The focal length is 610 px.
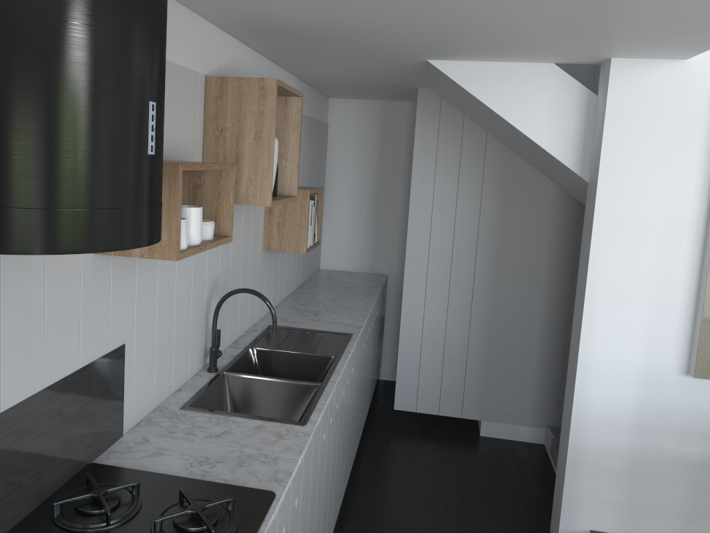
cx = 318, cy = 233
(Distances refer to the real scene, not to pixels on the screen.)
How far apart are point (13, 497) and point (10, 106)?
3.24ft

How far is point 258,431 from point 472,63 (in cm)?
194

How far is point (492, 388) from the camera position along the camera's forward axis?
4.09 m

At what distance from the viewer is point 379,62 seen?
308 centimetres

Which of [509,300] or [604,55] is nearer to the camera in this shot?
[604,55]

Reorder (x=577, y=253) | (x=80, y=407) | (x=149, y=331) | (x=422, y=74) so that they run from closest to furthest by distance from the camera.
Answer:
1. (x=80, y=407)
2. (x=149, y=331)
3. (x=422, y=74)
4. (x=577, y=253)

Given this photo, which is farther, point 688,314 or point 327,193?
point 327,193

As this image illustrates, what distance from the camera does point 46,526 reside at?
1437mm

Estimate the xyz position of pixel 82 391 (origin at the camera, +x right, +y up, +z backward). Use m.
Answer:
(-0.65, -0.43, -1.68)

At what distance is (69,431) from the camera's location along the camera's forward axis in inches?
64.1

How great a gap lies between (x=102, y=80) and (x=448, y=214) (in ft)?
10.8

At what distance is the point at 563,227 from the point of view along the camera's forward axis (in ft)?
12.8

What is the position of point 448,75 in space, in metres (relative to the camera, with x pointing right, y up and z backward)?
(0.62, 0.76, -2.94)

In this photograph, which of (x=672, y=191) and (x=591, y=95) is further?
(x=591, y=95)

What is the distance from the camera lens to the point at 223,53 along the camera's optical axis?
101 inches

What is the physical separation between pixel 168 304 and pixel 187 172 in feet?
1.60

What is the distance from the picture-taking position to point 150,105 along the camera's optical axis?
105cm

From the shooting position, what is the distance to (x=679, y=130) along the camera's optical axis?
2622 millimetres

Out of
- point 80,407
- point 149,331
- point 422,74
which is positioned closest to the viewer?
point 80,407

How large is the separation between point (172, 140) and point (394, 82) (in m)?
2.04

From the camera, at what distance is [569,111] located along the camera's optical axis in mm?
2851

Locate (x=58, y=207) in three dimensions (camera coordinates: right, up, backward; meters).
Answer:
(-0.40, 0.04, -0.93)

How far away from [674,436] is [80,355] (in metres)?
2.57
